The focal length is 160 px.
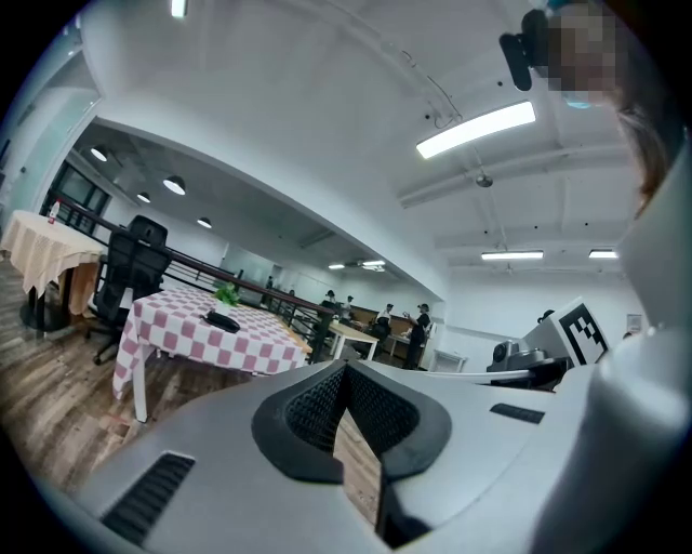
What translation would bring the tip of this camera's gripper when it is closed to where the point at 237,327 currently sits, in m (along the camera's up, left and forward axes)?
(-0.207, 0.578, 0.648)

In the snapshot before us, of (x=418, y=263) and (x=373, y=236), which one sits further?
(x=418, y=263)

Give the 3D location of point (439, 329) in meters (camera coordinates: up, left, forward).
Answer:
(-1.426, -2.648, 4.072)

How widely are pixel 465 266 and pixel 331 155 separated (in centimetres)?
431.8

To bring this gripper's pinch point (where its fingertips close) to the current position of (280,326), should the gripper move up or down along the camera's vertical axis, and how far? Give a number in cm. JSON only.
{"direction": "down", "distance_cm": 34.8}

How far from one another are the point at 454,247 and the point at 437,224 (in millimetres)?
806

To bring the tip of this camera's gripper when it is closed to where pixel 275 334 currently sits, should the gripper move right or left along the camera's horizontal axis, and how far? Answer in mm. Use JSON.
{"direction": "left", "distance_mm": 469}

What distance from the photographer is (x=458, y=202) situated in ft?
8.091

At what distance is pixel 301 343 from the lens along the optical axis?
1016 mm

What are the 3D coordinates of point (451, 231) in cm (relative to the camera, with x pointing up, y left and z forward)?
(108.7, -243.9, 326.3)

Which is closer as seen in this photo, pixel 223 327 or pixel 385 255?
pixel 223 327

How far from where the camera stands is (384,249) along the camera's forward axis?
9.095 feet

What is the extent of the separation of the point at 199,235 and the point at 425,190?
6798 millimetres

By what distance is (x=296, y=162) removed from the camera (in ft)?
6.278

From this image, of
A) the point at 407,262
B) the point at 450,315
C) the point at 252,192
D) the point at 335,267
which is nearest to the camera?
the point at 407,262

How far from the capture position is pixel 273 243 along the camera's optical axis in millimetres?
5556

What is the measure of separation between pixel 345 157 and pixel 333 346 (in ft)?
12.213

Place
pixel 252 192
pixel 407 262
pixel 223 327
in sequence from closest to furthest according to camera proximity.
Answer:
1. pixel 223 327
2. pixel 407 262
3. pixel 252 192

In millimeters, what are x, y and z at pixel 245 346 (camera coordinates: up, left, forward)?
(-354, 511, 734)

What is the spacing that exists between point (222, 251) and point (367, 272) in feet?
18.004

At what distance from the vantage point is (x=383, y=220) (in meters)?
2.826

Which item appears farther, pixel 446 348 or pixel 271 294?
pixel 446 348

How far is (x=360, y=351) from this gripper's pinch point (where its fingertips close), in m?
3.636

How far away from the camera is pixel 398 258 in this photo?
2996mm

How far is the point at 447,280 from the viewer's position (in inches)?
168.74

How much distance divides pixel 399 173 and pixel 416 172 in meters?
0.298

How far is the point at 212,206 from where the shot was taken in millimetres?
4264
